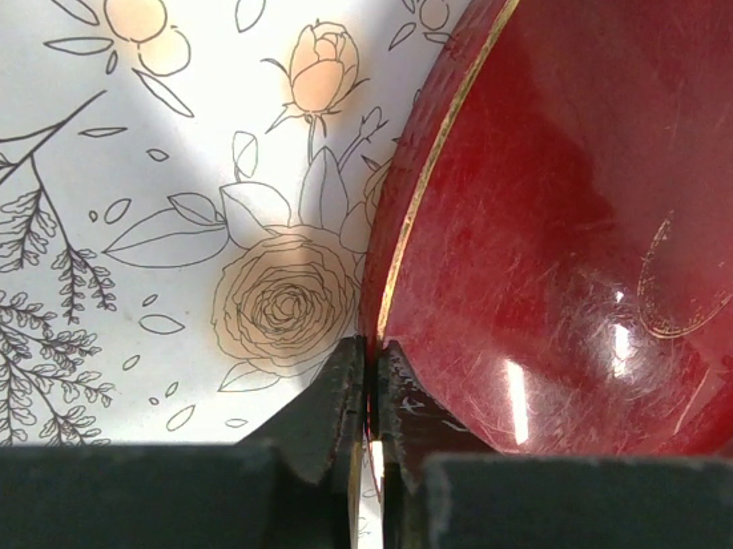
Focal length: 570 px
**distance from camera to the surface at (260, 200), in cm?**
~13.0 cm

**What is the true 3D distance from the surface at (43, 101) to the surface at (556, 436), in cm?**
~18.7 cm

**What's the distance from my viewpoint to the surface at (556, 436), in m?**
~0.206 m

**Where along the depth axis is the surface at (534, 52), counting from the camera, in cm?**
~13.8 cm

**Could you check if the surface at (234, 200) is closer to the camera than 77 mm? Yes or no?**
no

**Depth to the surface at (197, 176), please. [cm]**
~12.2 cm

